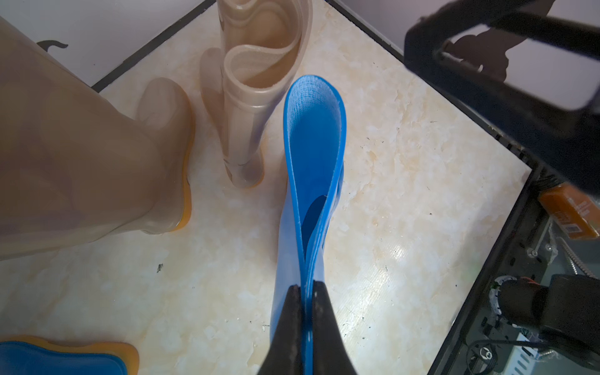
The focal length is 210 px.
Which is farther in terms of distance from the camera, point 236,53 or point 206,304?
point 206,304

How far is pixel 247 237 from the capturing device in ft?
1.131

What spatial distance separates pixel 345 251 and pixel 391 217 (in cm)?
10.4

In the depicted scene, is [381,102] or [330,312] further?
[381,102]

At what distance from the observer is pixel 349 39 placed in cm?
45.2

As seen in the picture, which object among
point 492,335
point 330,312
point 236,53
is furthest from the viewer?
point 492,335

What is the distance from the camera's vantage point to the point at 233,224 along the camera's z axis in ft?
1.138

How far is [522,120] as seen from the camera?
7.1 centimetres

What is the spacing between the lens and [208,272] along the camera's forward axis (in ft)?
1.075

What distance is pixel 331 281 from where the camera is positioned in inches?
13.52

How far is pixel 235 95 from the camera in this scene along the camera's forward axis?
113 millimetres

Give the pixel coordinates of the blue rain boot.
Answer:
(313, 136)

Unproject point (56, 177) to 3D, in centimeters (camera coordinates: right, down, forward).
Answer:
(-18.0, -0.2, 15.3)

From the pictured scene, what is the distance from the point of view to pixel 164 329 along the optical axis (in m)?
0.305

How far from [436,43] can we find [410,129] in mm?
376

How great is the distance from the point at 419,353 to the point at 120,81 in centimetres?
67.1

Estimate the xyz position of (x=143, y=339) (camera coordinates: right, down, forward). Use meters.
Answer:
(-0.226, 0.215, 0.300)

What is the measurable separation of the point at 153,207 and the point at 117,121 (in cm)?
9.5
